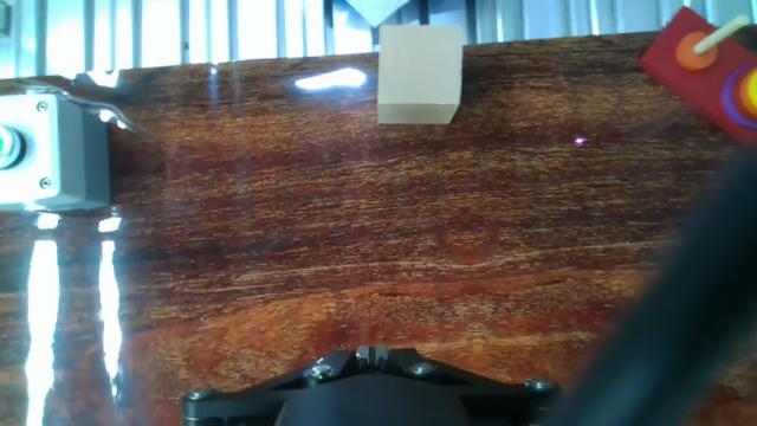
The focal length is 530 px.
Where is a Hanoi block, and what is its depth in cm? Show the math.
Position in the image: (421, 47)
Endpoints: (419, 26), (419, 123)
Apparent size = 123 − 26 = 97 px
Real size ≈ 7.4 cm
Distance from the camera = focal length × real size ÷ apparent size = 530 × 7.4 ÷ 97 = 40.4 cm
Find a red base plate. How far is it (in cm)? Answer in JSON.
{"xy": [698, 86], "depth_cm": 43.2}
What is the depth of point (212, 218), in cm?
43.0
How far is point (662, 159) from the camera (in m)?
0.437
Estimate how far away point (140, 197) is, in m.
0.432
